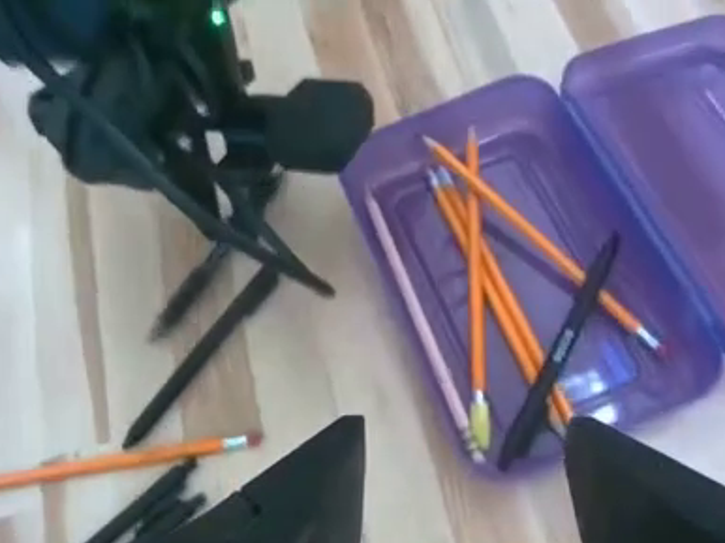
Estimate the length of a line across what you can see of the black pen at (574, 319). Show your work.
Actual size ~ 15.2 cm
Endpoints: (504, 470), (614, 233)
Size in pixels = sqrt((614 - 504)**2 + (470 - 233)**2) = 261 px
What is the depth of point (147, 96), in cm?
26.2
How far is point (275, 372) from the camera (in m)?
0.359
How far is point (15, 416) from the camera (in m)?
0.369
